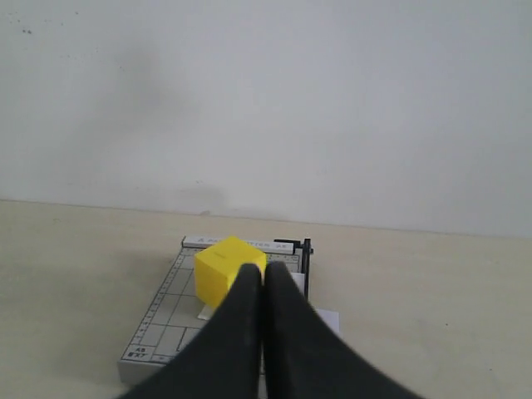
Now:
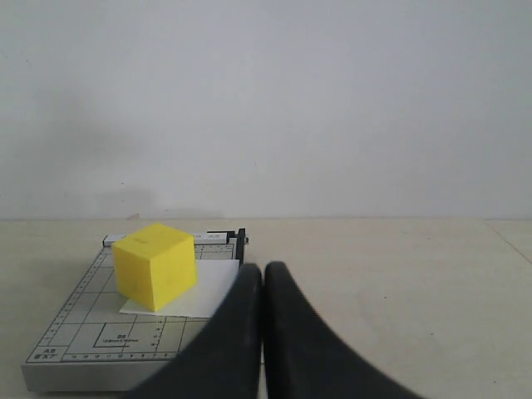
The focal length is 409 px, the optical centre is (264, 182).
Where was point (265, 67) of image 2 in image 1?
[340, 81]
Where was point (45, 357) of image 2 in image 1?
[137, 355]
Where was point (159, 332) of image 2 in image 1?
hidden
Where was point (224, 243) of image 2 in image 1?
[291, 253]
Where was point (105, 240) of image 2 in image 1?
[184, 241]
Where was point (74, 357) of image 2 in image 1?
[161, 358]
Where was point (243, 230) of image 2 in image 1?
[308, 241]
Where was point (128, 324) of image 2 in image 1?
hidden
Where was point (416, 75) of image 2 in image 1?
[500, 94]
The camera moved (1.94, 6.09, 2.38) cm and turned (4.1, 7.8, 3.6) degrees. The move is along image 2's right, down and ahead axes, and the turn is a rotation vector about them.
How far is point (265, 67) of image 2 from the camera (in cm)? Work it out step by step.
In image 1: (340, 81)
Lens distortion: small
Without the rotation = (340, 81) rotated by (-4.1, -7.8, -3.6) degrees = (277, 110)
Parallax in y = 110 − 67 = 43 px
Pixels from centre = 110 − 182 = -72 px
Depth = (focal length × move down − pixels from centre × move ahead) / parallax = (409 × 6.09 − (-72) × 2.38) / 43 = (2490.81 − (-171.36)) / 43 = 2662.17 / 43 = 61.9 cm
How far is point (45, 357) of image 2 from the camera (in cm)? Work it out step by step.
In image 1: (137, 355)
Lens distortion: small
Without the rotation = (137, 355) rotated by (-4.1, -7.8, -3.6) degrees = (80, 411)
Parallax in y = 411 − 357 = 54 px
Pixels from centre = 411 − 182 = 229 px
Depth = (focal length × move down − pixels from centre × move ahead) / parallax = (409 × 6.09 − 229 × 2.38) / 54 = (2490.81 − 545.02) / 54 = 1945.79 / 54 = 36.0 cm
